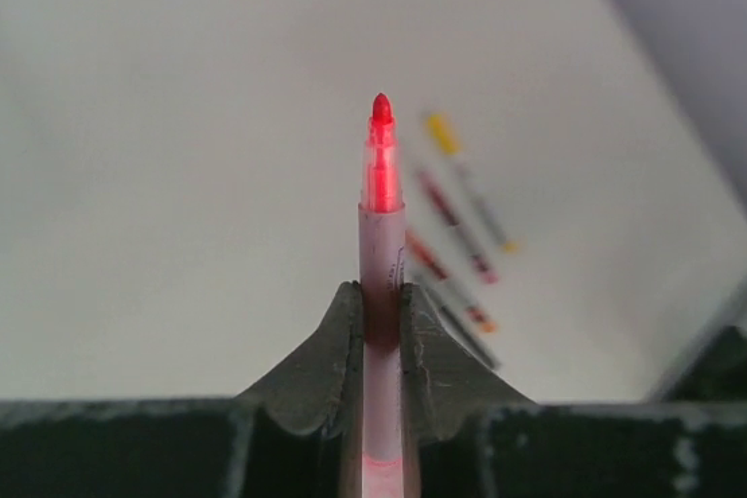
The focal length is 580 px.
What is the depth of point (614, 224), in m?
0.59
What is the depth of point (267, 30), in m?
0.48
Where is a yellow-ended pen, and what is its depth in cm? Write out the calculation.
Pixel: (440, 131)
Opposite edges: (431, 113), (508, 252)
Apparent span = √((508 − 431)² + (252 − 113)²) = 159 px
True span ≈ 14.2 cm
Depth = focal length × true span ÷ apparent span = 580 × 14.2 ÷ 159 = 51.8 cm
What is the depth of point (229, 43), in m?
0.46
